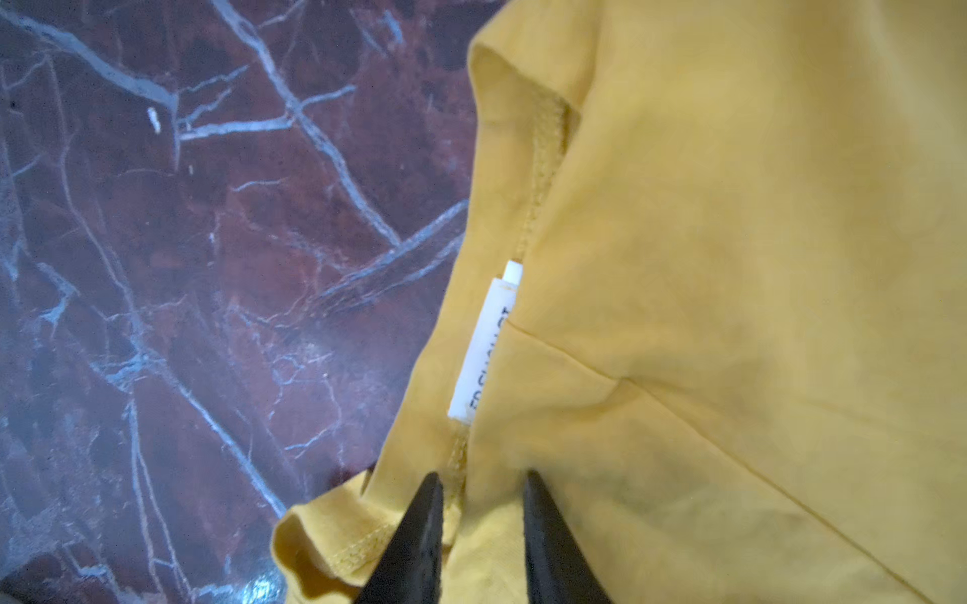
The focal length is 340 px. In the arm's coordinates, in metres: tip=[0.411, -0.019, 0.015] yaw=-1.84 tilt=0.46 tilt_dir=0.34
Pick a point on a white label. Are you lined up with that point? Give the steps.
White label: pixel (501, 294)
Where the gripper would land: (479, 492)
Offset right in the image ≈ 0.006 m
Offset up in the image ≈ 0.053 m
Image right, in the arm's axes = (cos(yaw), sin(yaw)) = (cos(-1.84), sin(-1.84)) = (-0.266, -0.964)
Image up, in the arm's axes = (-sin(yaw), cos(yaw)) = (0.964, -0.266)
Move = offset right × image right + offset up × image up = 0.006 × (-0.266, -0.964) + 0.053 × (0.964, -0.266) = (0.049, -0.020) m
Target = tip + move = (0.411, -0.019) + (0.049, -0.020) = (0.460, -0.039) m
Distance to move = √(0.049² + (-0.020)²) = 0.053 m
Lined up (within 0.02 m)? 0.053 ≥ 0.02, so no
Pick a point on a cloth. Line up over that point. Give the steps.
Cloth: pixel (720, 164)
Where the gripper would land: (479, 492)
Offset right in the image ≈ 0.055 m
Offset up in the image ≈ 0.079 m
Image right, in the arm's axes = (cos(yaw), sin(yaw)) = (cos(-1.84), sin(-1.84)) = (-0.266, -0.964)
Image up, in the arm's axes = (-sin(yaw), cos(yaw)) = (0.964, -0.266)
Move = offset right × image right + offset up × image up = 0.055 × (-0.266, -0.964) + 0.079 × (0.964, -0.266) = (0.062, -0.074) m
Target = tip + move = (0.411, -0.019) + (0.062, -0.074) = (0.473, -0.093) m
Distance to move = √(0.062² + (-0.074)²) = 0.097 m
Lined up to begin with (within 0.02 m)? 0.097 ≥ 0.02, so no
